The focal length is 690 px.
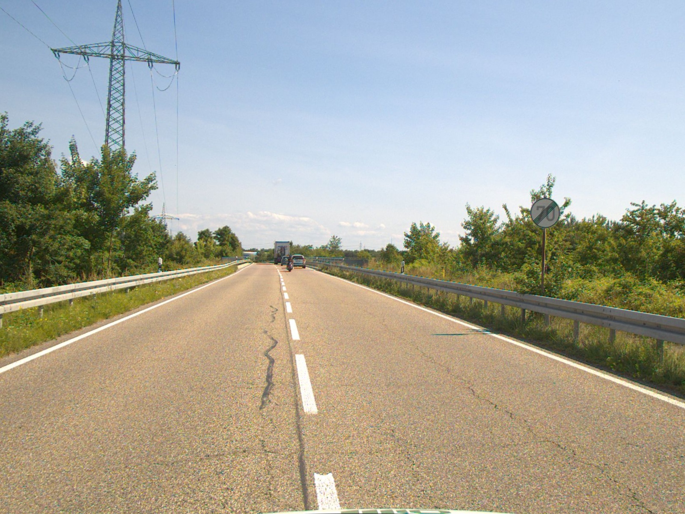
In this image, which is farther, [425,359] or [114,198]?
[114,198]

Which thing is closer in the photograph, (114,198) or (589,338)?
(589,338)

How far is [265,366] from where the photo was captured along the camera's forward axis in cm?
954

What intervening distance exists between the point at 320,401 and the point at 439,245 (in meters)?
52.6

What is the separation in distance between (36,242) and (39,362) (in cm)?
2245

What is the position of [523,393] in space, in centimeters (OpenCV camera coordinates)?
(203, 146, 770)

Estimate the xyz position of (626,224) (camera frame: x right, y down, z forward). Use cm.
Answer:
(1074, -118, 2582)

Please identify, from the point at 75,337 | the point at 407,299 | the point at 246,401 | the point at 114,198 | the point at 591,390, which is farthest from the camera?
the point at 114,198

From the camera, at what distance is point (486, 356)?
1066 cm

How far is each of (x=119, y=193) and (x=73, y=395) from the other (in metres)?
35.0

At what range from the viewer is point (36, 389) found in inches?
310

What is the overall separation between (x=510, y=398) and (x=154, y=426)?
12.2 feet

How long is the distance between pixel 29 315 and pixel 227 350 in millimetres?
3714

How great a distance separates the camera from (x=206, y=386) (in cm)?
806

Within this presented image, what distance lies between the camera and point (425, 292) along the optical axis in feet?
77.9

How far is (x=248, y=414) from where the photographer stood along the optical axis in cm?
676

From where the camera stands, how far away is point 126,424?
6237 mm

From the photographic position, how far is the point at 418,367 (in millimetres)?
9545

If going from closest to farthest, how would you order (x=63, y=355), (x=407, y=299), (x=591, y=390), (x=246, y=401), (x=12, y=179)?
(x=246, y=401) → (x=591, y=390) → (x=63, y=355) → (x=407, y=299) → (x=12, y=179)

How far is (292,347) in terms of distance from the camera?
453 inches

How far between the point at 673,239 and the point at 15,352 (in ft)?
75.4

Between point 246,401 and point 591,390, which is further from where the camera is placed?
point 591,390

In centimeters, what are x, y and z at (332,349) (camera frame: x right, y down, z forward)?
(-15, 144, 1130)
